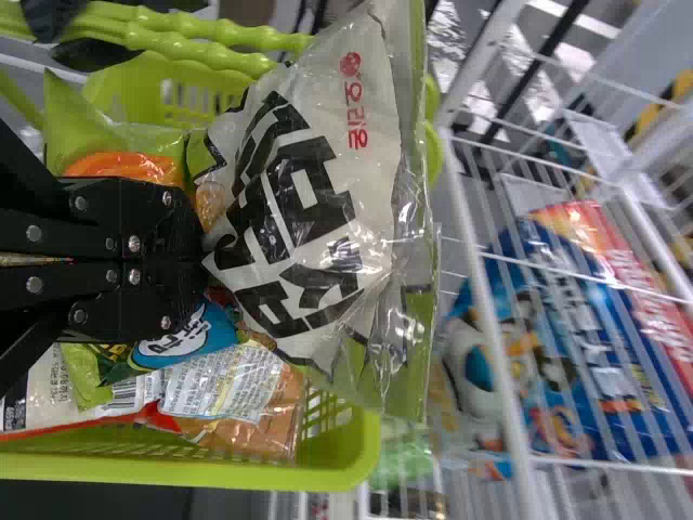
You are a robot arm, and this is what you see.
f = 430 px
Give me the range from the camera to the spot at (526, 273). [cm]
Approx. 46.3 centimetres

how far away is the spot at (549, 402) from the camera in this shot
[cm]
Approx. 41.0 centimetres

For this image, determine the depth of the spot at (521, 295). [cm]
Approx. 46.5 centimetres

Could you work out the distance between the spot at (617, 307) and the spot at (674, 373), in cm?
Approx. 7.2 centimetres

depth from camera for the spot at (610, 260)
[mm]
Approx. 443 millimetres

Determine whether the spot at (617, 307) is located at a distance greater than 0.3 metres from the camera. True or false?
True

